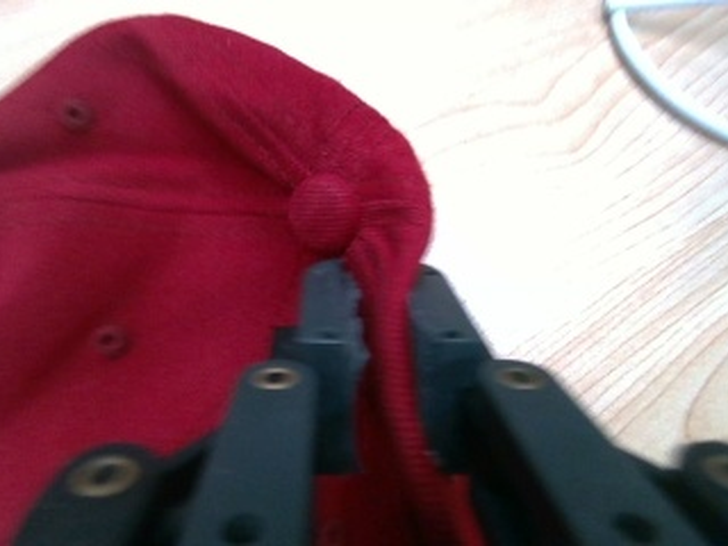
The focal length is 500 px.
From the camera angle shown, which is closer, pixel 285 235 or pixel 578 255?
pixel 285 235

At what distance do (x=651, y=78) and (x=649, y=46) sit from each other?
0.80 inches

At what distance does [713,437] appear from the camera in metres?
0.151

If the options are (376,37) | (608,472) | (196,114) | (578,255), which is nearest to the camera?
(608,472)

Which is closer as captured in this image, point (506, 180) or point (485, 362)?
point (485, 362)

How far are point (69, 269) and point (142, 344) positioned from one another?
1.09 inches

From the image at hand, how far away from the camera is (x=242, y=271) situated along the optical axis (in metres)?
0.142

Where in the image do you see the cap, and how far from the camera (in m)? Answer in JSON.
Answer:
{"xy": [67, 283], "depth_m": 0.123}

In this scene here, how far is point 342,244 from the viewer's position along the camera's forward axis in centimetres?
11.8

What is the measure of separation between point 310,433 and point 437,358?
0.026 metres

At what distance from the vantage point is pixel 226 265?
14.3 cm

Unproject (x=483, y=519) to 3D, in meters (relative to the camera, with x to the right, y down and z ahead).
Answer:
(0.017, 0.035, 0.072)

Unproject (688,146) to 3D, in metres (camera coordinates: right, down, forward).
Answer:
(0.122, -0.048, 0.197)

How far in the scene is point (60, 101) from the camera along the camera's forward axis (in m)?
0.129

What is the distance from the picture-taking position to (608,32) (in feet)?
0.722

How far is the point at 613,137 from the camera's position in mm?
196

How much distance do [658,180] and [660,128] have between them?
0.026 meters

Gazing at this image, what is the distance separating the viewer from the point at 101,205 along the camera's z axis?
0.437ft
